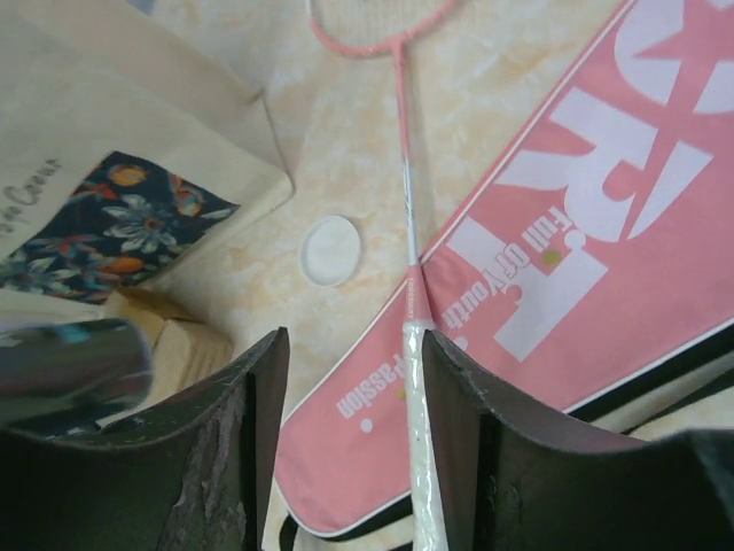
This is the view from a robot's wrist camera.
fingertip approach offset of the tote @ column 118, row 183 (millimeters) ... 221
the pink cover @ column 582, row 266 observed depth (millimeters) ... 290
the tote @ column 118, row 183 horizontal side vs hand ... left
